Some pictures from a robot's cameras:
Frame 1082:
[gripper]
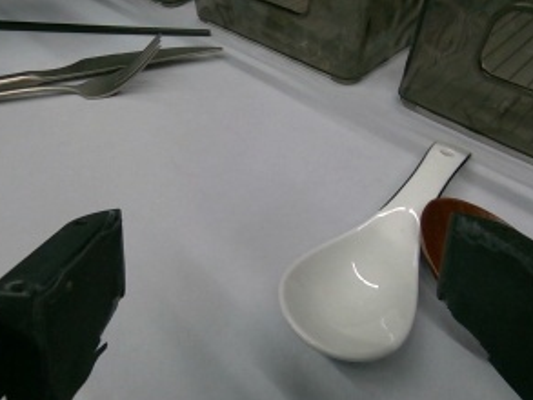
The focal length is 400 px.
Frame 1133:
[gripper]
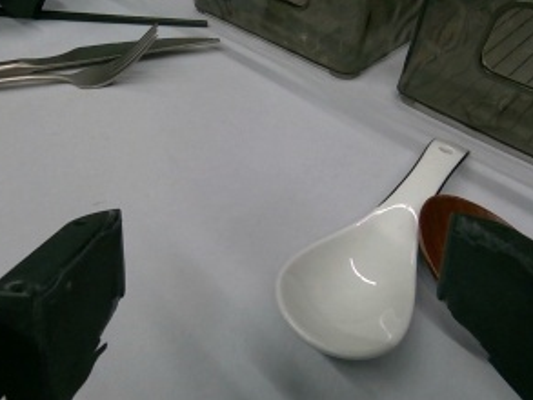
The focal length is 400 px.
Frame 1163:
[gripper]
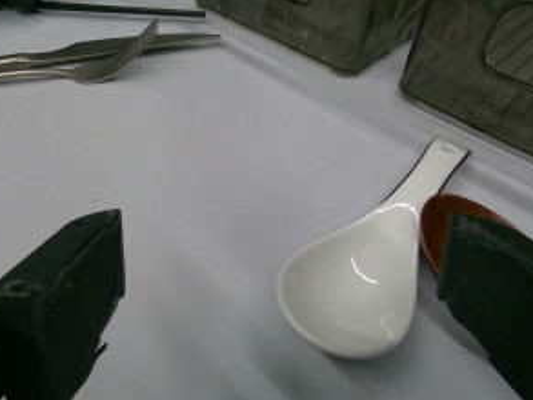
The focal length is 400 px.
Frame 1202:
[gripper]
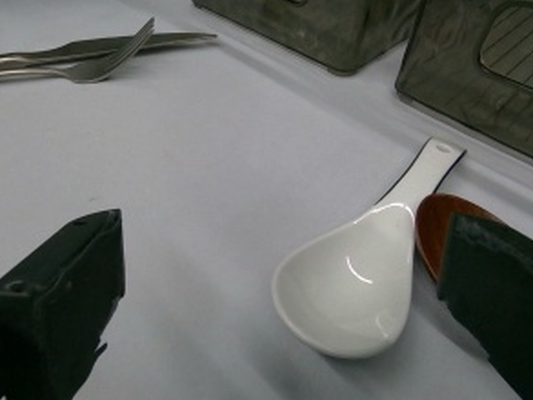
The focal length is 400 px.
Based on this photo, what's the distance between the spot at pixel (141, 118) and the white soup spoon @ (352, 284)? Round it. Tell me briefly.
Approximately 14 cm.
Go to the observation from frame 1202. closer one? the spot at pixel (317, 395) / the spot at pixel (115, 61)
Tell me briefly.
The spot at pixel (317, 395) sits closer.
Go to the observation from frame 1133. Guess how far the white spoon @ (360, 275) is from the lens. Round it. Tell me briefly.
The white spoon @ (360, 275) sits about 14 cm away.
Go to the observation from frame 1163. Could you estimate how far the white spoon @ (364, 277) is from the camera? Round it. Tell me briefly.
About 14 cm from the camera.
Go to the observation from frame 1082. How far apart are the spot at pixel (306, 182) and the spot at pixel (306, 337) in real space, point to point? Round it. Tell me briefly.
~9 cm
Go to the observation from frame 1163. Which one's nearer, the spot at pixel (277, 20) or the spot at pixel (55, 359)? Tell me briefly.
That would be the spot at pixel (55, 359).
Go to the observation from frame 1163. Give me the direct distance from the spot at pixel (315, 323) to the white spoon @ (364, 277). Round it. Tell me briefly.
I'd say 3 cm.
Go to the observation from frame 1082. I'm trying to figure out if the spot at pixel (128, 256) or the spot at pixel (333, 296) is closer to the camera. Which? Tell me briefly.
The spot at pixel (333, 296) is closer to the camera.
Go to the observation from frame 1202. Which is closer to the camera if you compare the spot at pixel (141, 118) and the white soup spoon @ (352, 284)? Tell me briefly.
The white soup spoon @ (352, 284), I think.
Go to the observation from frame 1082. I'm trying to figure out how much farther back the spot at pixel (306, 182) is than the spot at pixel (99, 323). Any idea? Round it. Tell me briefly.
11 cm farther.
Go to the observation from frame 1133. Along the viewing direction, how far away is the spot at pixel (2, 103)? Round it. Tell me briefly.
Estimated at 22 cm.
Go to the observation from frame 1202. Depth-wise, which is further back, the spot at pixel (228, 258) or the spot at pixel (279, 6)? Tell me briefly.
That would be the spot at pixel (279, 6).
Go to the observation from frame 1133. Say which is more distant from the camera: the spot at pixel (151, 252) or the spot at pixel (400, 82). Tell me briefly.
I'd go with the spot at pixel (400, 82).
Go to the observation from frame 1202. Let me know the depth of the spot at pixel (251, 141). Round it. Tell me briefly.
Looks like 20 cm.
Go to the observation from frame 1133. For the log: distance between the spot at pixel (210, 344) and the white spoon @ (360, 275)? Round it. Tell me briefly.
Close to 6 cm.
